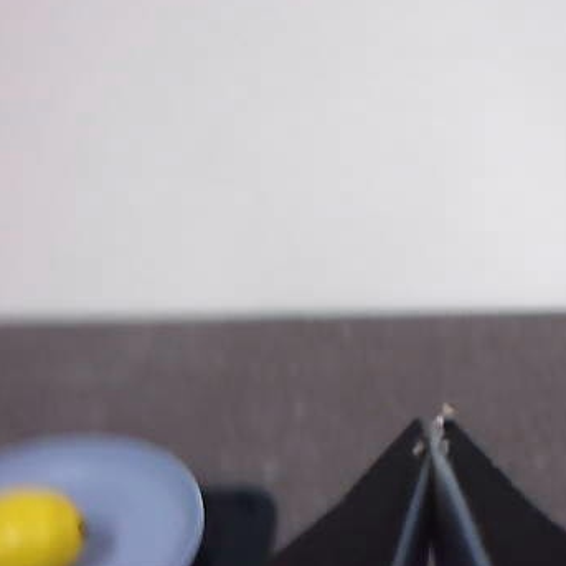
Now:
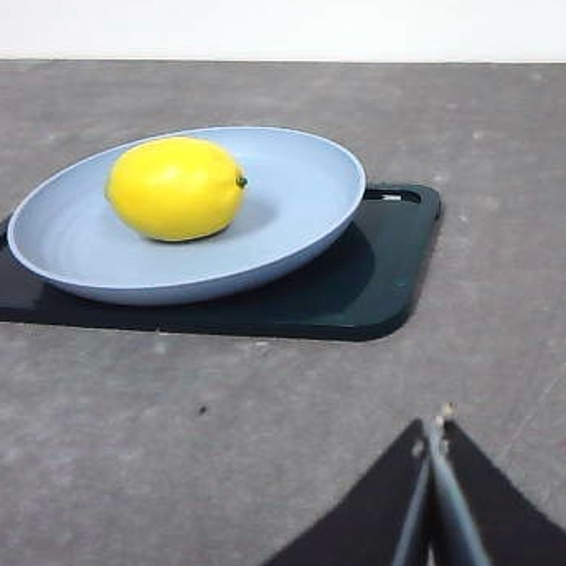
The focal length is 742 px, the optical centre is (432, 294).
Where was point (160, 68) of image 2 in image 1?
out of view
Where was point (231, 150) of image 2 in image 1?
[62, 465]
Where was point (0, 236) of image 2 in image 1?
out of view
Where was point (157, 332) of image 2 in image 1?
out of view
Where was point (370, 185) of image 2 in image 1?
[204, 488]
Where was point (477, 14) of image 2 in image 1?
[289, 275]
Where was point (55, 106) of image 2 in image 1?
out of view
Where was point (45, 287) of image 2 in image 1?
out of view
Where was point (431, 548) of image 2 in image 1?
on the gripper
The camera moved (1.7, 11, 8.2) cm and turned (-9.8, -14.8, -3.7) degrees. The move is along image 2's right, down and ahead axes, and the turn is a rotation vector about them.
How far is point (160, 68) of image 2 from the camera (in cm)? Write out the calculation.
In image 1: out of view, so can't triangulate
Depth ≈ 76.5 cm
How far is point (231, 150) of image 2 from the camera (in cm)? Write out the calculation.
In image 1: (62, 465)
Lens distortion: small
With the camera's turn undone = (62, 465) rotated by (9.8, 14.8, 3.7) degrees = (278, 310)
Parallax in y = 310 - 150 = 160 px
Pixels from centre = 310 - 294 = 16 px
Depth = (focal length · move down - pixels from centre · move ahead) / parallax = (742 · 11 - 16 · 8.2) / 160 = (8162 - 131.2) / 160 = 8030.8 / 160 = 50.2 cm
